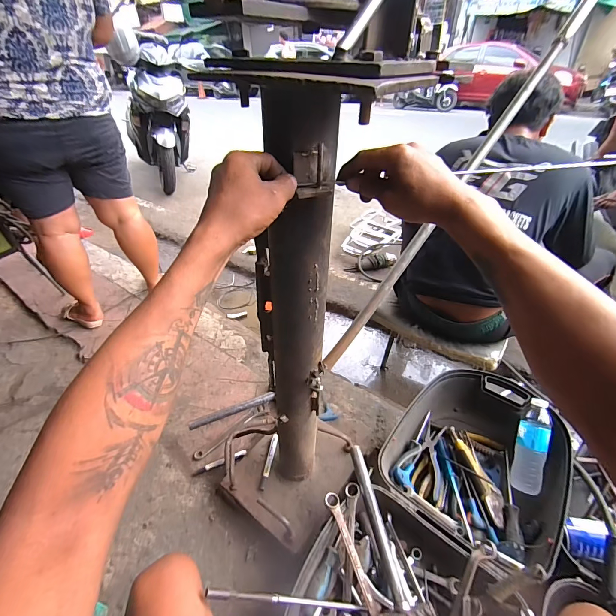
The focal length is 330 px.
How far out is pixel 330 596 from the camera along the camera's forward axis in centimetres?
65.9

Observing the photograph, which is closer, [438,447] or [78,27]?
[438,447]

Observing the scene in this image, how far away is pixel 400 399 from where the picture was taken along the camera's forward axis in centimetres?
128.7

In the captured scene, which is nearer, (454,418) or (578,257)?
(454,418)

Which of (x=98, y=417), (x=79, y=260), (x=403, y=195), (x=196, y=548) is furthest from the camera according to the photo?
(x=79, y=260)

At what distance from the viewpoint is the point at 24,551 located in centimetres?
18.2

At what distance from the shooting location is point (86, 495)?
21.4 cm

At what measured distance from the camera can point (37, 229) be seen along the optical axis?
120.2cm

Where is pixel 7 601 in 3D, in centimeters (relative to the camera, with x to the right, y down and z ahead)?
(-15.2, 14.8, 16.4)

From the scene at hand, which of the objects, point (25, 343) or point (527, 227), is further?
point (25, 343)

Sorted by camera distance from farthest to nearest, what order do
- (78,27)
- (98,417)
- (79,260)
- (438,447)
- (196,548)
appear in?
1. (79,260)
2. (78,27)
3. (438,447)
4. (196,548)
5. (98,417)

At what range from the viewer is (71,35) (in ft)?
3.252

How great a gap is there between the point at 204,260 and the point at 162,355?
8.6 cm

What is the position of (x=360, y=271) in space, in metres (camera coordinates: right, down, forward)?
(0.307, -0.210, 1.890)

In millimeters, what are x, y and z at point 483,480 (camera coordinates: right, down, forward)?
(428, 420, 795)

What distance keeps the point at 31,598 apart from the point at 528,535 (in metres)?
0.912

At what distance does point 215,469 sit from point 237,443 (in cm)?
8.8

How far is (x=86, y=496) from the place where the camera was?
8.43 inches

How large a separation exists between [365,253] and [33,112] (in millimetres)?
1557

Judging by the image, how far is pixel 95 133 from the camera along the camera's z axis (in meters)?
1.144

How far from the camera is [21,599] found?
6.55 inches

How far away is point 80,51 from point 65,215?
544mm

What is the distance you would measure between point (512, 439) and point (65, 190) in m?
1.658
